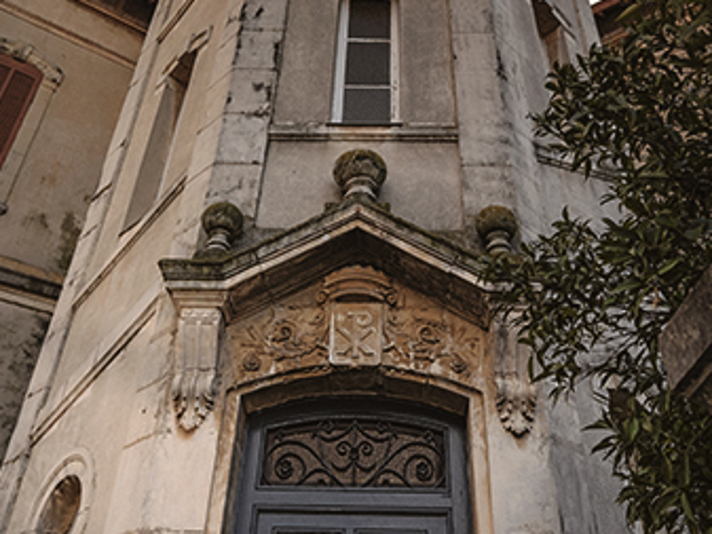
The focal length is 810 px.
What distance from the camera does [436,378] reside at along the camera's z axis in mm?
5461

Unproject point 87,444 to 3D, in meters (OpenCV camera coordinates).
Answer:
(-1.97, 1.28, 6.15)

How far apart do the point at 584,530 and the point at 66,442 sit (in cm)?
398

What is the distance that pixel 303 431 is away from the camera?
221 inches

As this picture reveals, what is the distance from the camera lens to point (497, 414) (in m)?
5.20

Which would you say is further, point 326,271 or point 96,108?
point 96,108

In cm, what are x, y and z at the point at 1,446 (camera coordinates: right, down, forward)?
(-406, 202, 962)

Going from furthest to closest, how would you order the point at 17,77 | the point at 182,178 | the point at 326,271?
the point at 17,77, the point at 182,178, the point at 326,271

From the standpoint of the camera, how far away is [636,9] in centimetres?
257

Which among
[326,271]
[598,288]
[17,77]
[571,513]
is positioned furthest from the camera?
[17,77]

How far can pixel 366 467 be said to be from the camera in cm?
549

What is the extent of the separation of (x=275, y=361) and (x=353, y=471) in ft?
2.93

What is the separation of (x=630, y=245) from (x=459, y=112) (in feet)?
14.0

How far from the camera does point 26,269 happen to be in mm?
10830

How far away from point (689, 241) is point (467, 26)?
5346mm

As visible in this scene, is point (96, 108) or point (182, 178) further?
point (96, 108)

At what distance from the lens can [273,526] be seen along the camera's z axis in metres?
5.23

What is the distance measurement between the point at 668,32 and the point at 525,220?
12.0 ft

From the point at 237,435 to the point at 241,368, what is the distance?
45 centimetres

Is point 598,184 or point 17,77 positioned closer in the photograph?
point 598,184

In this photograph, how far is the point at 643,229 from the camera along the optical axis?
269 centimetres

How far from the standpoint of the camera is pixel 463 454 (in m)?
5.46

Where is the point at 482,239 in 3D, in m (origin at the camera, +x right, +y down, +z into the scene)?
(0.94, -0.22, 5.90)
